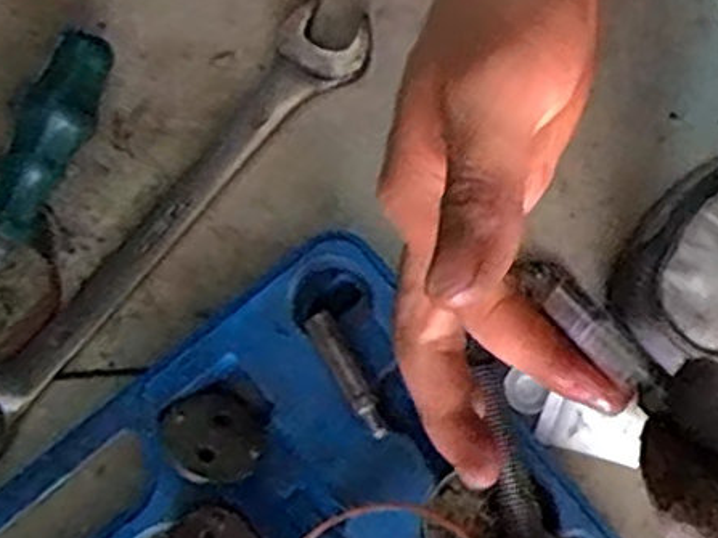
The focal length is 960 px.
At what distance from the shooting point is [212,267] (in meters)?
0.430

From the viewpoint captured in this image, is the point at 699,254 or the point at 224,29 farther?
the point at 224,29

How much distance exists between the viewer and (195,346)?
39.3cm

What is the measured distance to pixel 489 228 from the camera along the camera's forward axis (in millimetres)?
225

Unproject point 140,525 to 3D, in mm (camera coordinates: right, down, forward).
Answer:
(-83, 99, 382)

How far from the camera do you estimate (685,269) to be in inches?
14.43

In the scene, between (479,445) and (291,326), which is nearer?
(479,445)

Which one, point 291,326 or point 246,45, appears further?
point 246,45

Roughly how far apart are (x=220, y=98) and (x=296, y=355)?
0.419 feet

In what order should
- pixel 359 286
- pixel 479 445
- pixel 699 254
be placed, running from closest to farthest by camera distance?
1. pixel 479 445
2. pixel 699 254
3. pixel 359 286

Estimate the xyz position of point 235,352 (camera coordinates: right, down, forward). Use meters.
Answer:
(-0.049, 0.034, 0.395)

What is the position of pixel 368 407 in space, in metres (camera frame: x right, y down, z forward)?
(0.004, 0.054, 0.375)

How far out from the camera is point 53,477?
0.392 meters

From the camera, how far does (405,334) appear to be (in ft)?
0.959

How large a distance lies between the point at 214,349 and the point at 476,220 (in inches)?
7.62

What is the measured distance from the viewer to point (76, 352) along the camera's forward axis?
420mm

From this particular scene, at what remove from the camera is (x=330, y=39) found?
0.446m

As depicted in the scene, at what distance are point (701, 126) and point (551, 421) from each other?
0.509 feet

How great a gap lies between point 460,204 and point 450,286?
2.1 cm

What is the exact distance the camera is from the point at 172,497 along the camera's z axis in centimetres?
38.1

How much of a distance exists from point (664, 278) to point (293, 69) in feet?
0.629

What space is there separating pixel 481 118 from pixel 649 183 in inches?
8.63

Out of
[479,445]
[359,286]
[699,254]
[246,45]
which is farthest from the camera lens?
[246,45]
